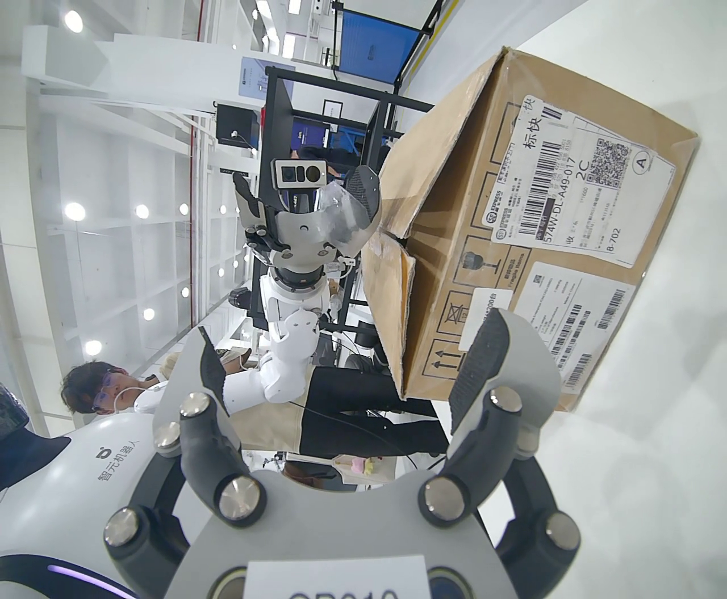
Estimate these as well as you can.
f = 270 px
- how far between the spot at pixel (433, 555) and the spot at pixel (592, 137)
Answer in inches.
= 9.1
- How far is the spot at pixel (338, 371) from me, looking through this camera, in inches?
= 43.2
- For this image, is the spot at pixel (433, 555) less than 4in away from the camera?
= yes
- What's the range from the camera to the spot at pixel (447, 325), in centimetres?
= 20.3
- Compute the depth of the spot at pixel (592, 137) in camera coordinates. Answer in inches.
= 6.4
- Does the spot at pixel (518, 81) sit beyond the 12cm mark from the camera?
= yes
